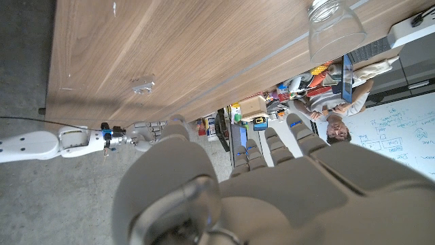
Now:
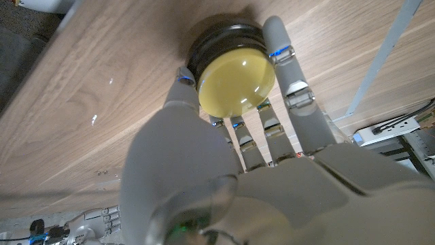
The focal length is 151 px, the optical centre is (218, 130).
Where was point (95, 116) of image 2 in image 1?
[114, 4]
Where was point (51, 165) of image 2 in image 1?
[99, 68]
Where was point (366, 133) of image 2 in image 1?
[402, 26]
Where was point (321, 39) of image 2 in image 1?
out of view
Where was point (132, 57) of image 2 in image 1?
out of view
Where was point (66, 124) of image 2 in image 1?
[97, 15]
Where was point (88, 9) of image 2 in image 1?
out of view
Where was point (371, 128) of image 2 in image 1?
[410, 19]
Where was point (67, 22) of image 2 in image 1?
out of view
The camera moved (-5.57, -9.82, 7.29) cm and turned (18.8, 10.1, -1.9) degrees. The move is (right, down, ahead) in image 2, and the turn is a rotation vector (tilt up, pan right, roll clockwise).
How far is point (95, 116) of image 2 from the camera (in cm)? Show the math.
In image 1: (114, 4)
Lens distortion: small, but non-square pixels can throw off triangulation
Depth by eye: about 20.0 cm
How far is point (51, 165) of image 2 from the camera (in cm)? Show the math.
In image 1: (99, 68)
Lens distortion: small, but non-square pixels can throw off triangulation
Depth by eye: about 29.8 cm
